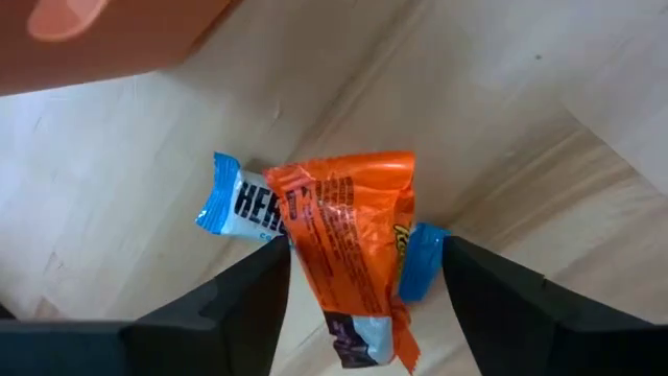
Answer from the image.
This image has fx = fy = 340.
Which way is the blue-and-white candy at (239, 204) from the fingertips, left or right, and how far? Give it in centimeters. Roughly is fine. left 5 centimeters
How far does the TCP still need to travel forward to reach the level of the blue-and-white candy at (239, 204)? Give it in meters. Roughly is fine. around 0.02 meters
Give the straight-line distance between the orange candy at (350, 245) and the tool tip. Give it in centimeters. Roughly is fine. around 2 centimeters
